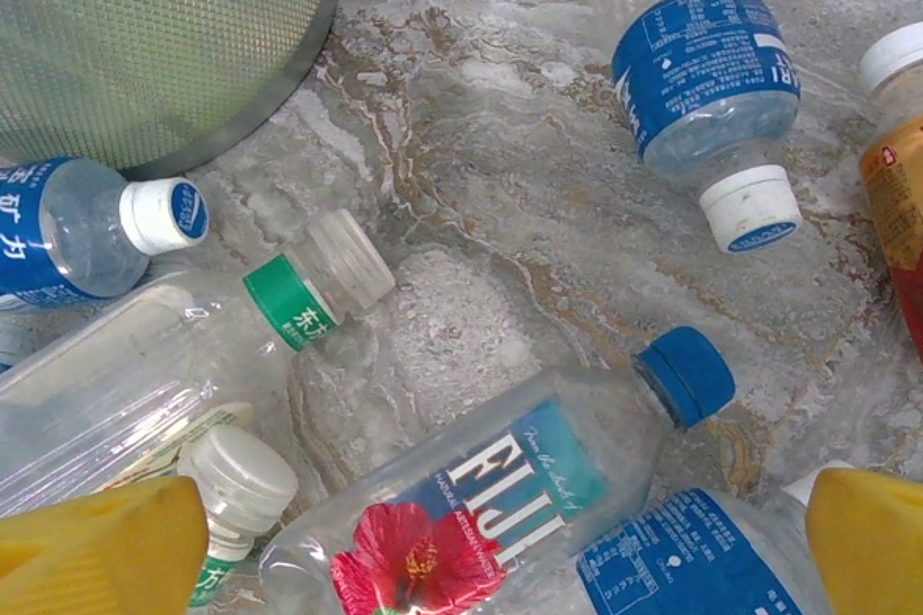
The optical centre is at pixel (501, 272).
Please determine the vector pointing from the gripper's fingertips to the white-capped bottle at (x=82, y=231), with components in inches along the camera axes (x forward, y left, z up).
(5.9, 6.7, 2.0)
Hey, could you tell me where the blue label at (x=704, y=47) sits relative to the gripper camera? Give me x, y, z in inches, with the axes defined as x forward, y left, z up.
(8.3, -2.8, 3.1)
